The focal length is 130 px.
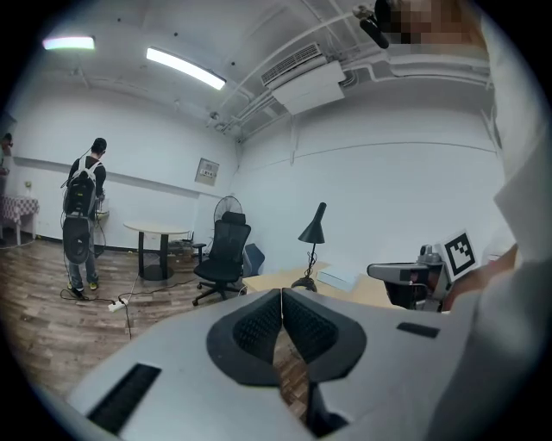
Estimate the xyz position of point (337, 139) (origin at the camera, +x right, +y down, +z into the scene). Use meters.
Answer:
(0.764, -1.058, 1.425)

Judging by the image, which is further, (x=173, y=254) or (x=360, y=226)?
(x=173, y=254)

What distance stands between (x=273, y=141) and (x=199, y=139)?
1743 mm

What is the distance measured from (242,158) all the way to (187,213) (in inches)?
73.10

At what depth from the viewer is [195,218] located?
104.64 inches

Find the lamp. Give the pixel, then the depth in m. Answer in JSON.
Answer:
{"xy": [312, 228], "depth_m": 0.672}

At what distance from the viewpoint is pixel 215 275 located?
125.8cm

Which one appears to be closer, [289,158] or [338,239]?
[338,239]

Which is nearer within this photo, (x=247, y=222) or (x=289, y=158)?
(x=289, y=158)

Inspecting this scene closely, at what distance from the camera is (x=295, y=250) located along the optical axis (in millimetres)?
1684

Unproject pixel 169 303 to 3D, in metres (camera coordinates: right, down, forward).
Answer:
(-1.206, 0.910, 1.046)

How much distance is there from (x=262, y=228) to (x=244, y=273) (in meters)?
1.07

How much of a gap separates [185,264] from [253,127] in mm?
3322

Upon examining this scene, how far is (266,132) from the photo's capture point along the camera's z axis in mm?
2493

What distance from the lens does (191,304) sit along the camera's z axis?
118.1 centimetres

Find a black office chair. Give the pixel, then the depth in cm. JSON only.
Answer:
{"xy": [222, 254], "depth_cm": 168.4}

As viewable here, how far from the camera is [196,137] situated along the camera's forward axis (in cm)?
234.3

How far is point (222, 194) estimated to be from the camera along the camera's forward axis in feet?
9.88

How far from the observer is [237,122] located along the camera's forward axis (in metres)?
2.42
